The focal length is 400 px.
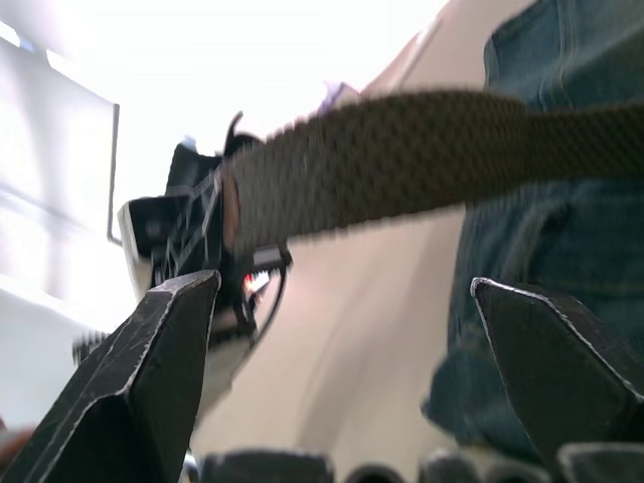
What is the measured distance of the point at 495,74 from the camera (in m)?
0.33

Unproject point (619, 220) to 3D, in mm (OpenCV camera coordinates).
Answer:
(116, -9, 151)

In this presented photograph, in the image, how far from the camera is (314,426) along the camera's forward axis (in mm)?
304

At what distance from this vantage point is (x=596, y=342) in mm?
65

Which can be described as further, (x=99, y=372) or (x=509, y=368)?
(x=509, y=368)

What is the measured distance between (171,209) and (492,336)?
189 millimetres

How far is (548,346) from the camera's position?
75 mm

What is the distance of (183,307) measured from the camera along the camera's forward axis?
0.08 metres

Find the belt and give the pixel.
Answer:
(404, 151)

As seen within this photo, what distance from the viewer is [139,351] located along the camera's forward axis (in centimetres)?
6.4

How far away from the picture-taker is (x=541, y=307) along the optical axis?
7.8 cm

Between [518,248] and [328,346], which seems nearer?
[518,248]

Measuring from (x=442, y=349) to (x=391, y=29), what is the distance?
0.85 meters

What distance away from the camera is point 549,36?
0.934 ft

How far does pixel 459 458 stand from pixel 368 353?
0.24m

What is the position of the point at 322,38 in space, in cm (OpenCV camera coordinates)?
(0.6, -51.3, 98.1)

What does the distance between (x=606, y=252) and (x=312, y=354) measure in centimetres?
27.3

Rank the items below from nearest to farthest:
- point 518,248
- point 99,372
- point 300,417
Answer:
1. point 99,372
2. point 518,248
3. point 300,417
